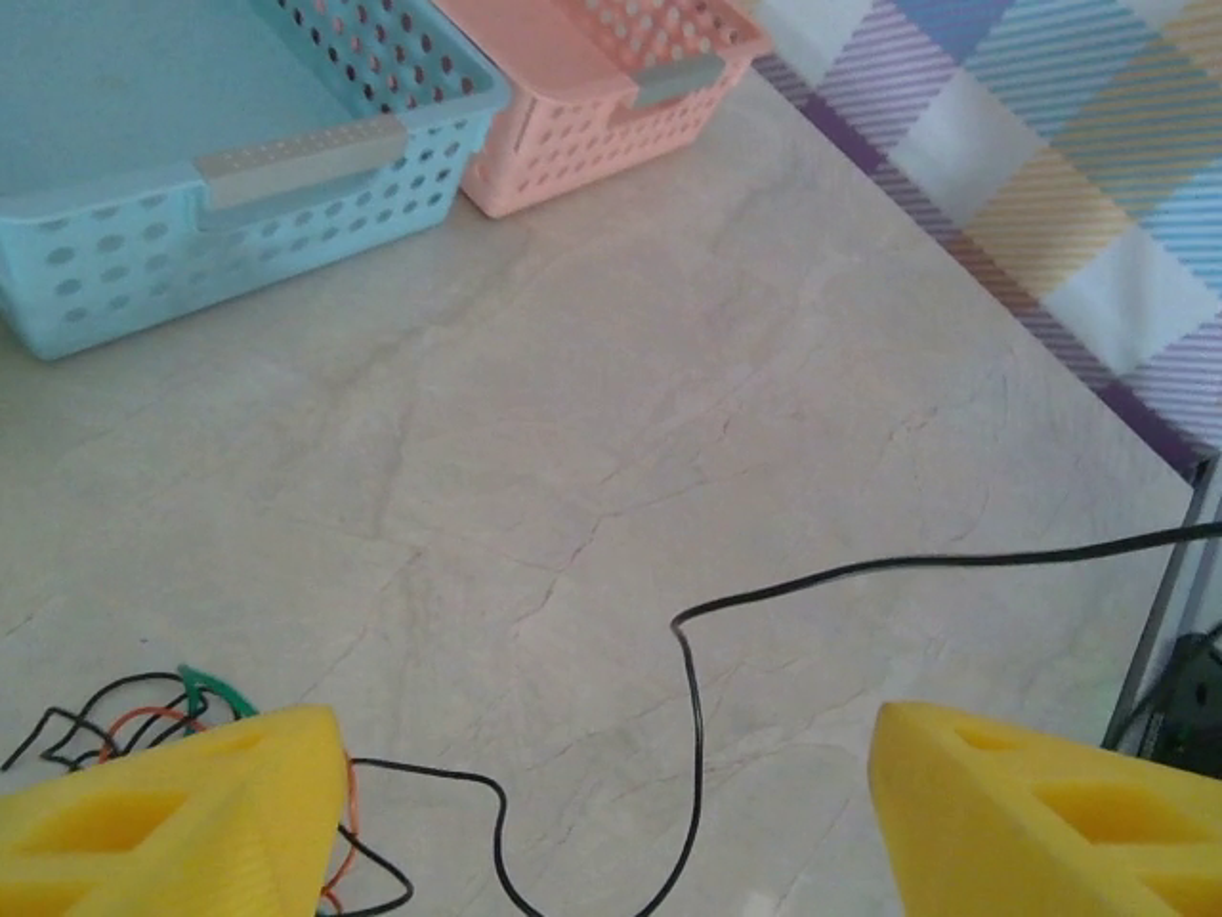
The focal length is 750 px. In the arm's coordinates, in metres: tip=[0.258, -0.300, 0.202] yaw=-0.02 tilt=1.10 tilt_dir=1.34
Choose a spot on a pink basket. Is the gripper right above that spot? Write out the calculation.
Pink basket: pixel (621, 81)
Going straight down, the gripper lands at: (384, 886)
Gap right in the picture ≈ 0.045 m
Gap up in the picture ≈ 0.330 m
Picture right, in the arm's axes = (cos(yaw), sin(yaw)) = (cos(-0.02), sin(-0.02)) = (1.000, -0.020)
Picture up, in the arm's axes = (-sin(yaw), cos(yaw)) = (0.020, 1.000)
Move = gap right * picture right + gap up * picture up = 0.045 * (1.000, -0.020) + 0.330 * (0.020, 1.000) = (0.052, 0.329) m
Goal = tip + move = (0.258, -0.300) + (0.052, 0.329) = (0.310, 0.029) m
Length of the move = sqrt(0.052^2 + 0.329^2) = 0.333 m
Lined up (within 0.02 m)? 0.333 >= 0.02, so no
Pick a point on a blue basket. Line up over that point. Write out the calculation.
Blue basket: pixel (121, 132)
Going straight down, the gripper lands at: (384, 886)
Gap right in the picture ≈ -0.163 m
Gap up in the picture ≈ 0.287 m
Picture right, in the arm's axes = (cos(yaw), sin(yaw)) = (cos(-0.02), sin(-0.02)) = (1.000, -0.020)
Picture up, in the arm's axes = (-sin(yaw), cos(yaw)) = (0.020, 1.000)
Move = gap right * picture right + gap up * picture up = -0.163 * (1.000, -0.020) + 0.287 * (0.020, 1.000) = (-0.157, 0.290) m
Goal = tip + move = (0.258, -0.300) + (-0.157, 0.290) = (0.101, -0.010) m
Length of the move = sqrt((-0.157)^2 + 0.290^2) = 0.330 m
Lined up before the move (within 0.02 m)? 0.330 >= 0.02, so no
